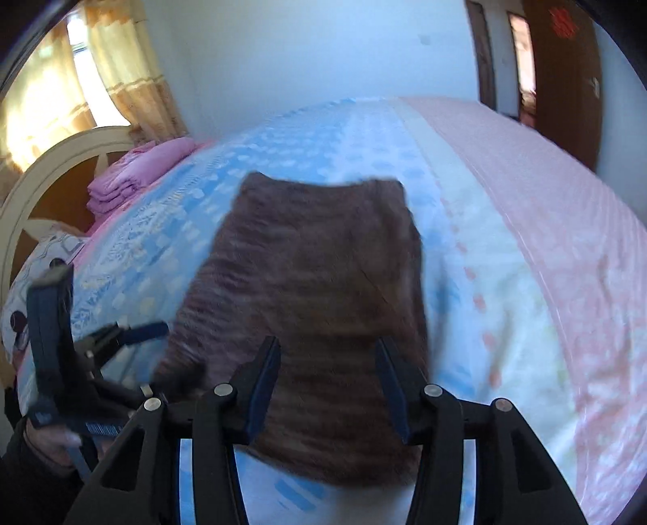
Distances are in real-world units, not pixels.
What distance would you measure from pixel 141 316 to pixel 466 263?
0.37 meters

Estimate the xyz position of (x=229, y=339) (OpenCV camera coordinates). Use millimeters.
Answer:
(-74, 47, 178)

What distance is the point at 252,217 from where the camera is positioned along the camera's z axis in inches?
9.98

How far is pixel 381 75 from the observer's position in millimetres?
1486

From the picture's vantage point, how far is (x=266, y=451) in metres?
0.12

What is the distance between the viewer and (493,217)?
0.22 meters

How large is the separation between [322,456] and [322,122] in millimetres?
814

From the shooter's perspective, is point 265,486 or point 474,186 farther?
point 474,186

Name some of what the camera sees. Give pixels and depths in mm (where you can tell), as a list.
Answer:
- cream headboard [49, 170]
- garment [319, 306]: 178 mm

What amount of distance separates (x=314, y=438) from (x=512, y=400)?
4.86 inches

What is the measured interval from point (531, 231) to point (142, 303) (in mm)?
480

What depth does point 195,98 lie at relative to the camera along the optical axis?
1.62m

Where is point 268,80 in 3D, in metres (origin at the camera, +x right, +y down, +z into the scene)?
(-0.496, -1.707, 1.602)

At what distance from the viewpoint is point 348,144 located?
1.472 feet

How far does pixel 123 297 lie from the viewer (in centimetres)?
29.1

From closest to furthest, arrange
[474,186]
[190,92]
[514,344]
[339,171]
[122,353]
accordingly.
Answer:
[514,344] → [122,353] → [474,186] → [339,171] → [190,92]

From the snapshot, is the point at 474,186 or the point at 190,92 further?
the point at 190,92

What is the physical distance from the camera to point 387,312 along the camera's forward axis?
160 millimetres
